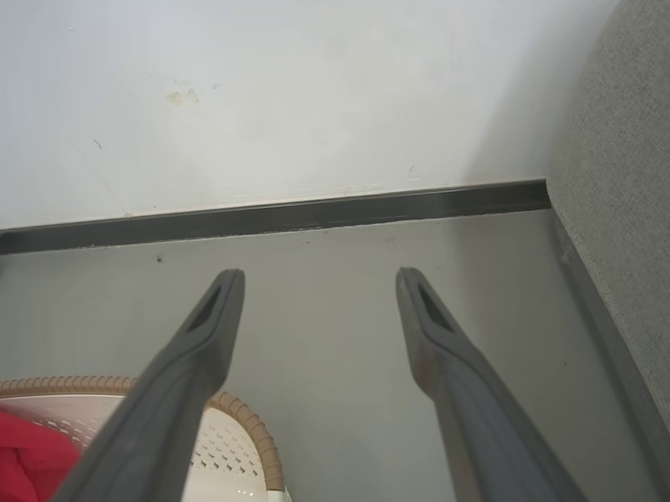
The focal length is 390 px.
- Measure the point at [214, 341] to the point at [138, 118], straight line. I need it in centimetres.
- Approx. 42.1 centimetres.
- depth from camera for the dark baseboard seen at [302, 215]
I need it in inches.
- Approx. 20.0 inches.
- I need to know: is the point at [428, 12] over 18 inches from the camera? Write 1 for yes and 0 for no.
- 0
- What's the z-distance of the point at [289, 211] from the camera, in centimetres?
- Approx. 50.6 centimetres.
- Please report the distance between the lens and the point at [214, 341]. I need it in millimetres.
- Approx. 87 millimetres.
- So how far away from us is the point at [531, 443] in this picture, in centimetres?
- Approx. 6.0 centimetres.
